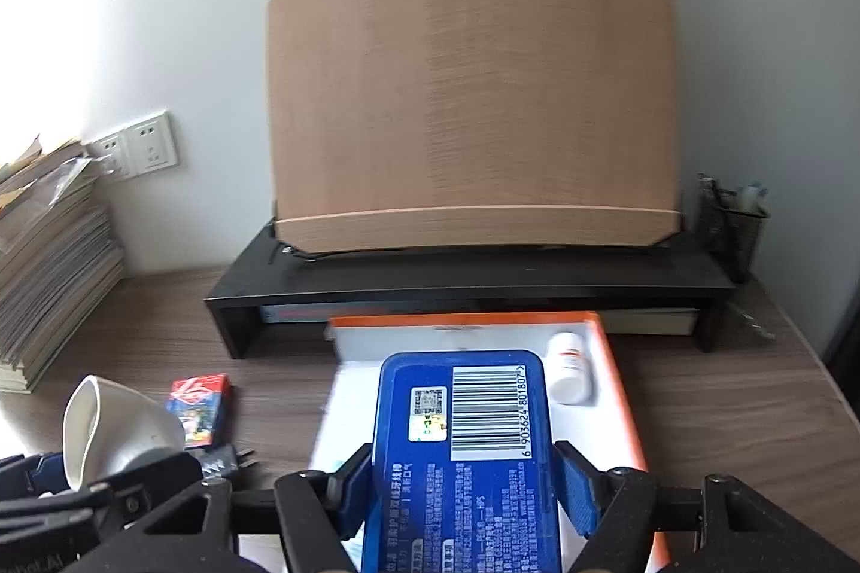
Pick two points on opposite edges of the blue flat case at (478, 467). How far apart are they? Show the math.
Physical span ~ 4.8 cm
Edge pixels: (373, 470), (549, 465)
Span in pixels = sqrt((549 - 373)**2 + (470 - 465)**2) = 176 px
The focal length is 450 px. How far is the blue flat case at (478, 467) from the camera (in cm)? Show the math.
Distance from the camera = focal length * physical span / span in pixels = 450 * 4.8 / 176 = 12.3 cm
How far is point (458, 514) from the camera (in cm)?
11.1
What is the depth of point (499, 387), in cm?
13.4
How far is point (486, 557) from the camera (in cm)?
10.4
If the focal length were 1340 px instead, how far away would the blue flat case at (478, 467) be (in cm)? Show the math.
Distance from the camera = focal length * physical span / span in pixels = 1340 * 4.8 / 176 = 36.5 cm
